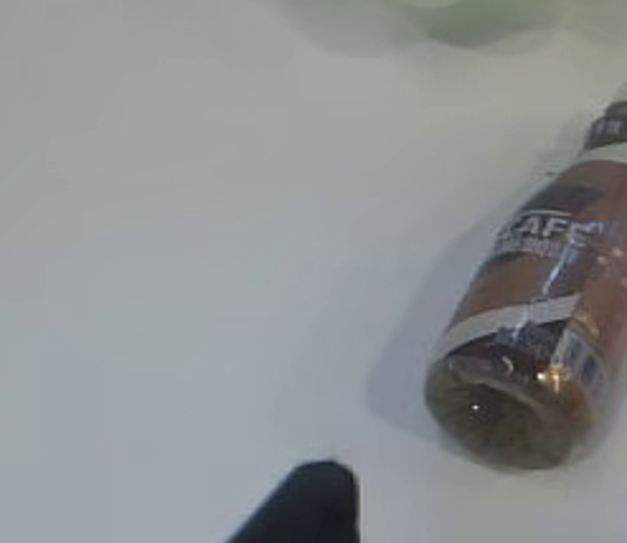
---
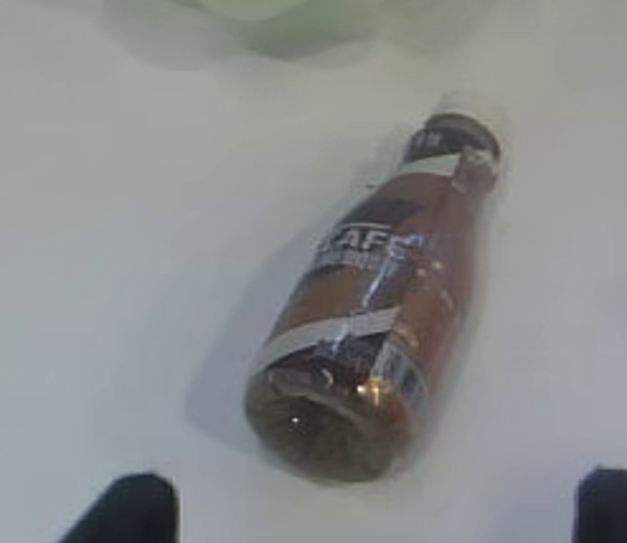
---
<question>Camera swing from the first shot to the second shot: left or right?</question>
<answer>right</answer>
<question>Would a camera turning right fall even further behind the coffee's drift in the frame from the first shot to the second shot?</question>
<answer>yes</answer>
